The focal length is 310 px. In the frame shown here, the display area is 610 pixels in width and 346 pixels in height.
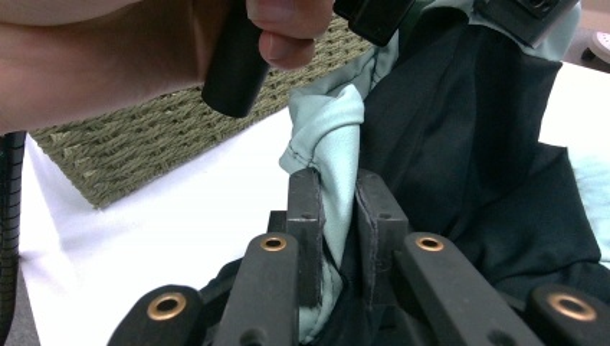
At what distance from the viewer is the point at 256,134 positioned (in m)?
0.308

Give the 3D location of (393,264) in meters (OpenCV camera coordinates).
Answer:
(0.021, 0.021, 0.073)

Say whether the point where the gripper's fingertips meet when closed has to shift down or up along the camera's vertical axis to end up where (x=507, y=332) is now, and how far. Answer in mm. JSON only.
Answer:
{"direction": "down", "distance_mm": 17}

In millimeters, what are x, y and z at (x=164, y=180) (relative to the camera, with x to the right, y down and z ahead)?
(-121, 7, 271)

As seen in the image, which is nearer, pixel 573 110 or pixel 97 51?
pixel 97 51

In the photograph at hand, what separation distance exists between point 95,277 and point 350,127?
0.212 m

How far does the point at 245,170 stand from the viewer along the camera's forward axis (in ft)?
0.898

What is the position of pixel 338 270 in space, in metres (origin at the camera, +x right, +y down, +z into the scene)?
(0.009, 0.026, 0.084)

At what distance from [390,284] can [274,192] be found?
18.5 centimetres

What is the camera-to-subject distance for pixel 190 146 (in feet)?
0.909

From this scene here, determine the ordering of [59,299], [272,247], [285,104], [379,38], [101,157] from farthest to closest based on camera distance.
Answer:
[285,104] → [101,157] → [59,299] → [379,38] → [272,247]

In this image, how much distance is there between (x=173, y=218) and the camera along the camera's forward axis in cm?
24.2

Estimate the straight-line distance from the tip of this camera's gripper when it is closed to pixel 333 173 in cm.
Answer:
2.0

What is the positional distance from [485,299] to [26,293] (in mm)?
270

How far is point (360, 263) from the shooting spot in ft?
0.280

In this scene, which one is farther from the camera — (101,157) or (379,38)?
(101,157)

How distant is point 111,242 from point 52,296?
0.045 meters

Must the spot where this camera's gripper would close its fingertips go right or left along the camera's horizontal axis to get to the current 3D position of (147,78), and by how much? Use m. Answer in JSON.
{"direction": "left", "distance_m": 0.064}

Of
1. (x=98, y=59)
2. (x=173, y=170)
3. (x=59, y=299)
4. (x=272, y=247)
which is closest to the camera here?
(x=272, y=247)

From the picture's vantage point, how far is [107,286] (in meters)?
0.206

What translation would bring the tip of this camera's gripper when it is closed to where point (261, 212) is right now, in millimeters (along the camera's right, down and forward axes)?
(-42, 24, 129)

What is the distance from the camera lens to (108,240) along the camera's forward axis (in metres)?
0.232

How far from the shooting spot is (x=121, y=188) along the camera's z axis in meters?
0.254

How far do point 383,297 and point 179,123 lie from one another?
0.755ft

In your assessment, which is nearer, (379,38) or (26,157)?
(379,38)

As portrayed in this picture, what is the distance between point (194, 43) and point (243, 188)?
150 mm

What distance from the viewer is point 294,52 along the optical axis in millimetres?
120
